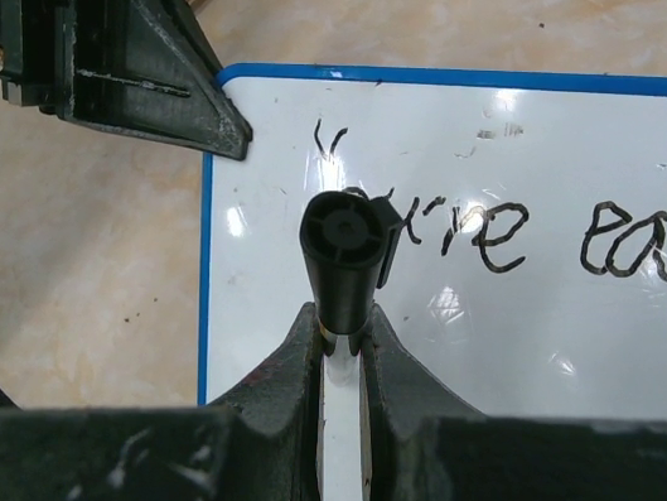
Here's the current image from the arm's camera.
1. Depth of the spot at <539, 133> minus depth of the marker @ <347, 246>?
The spot at <539, 133> is 3.7in farther back.
2. Depth of the spot at <72, 218> minus depth of the spot at <574, 187>?
The spot at <72, 218> is 10.2in farther back.
3. Depth of the spot at <236, 216> minus depth of the spot at <506, 346>?
The spot at <236, 216> is 2.0in farther back.
4. Check whether the distance from the camera to the spot at <502, 300> exceeds 18in. Yes or no?
no
5. How far into the scene is the spot at <457, 129>, counting from the camera?
7.1in or so.
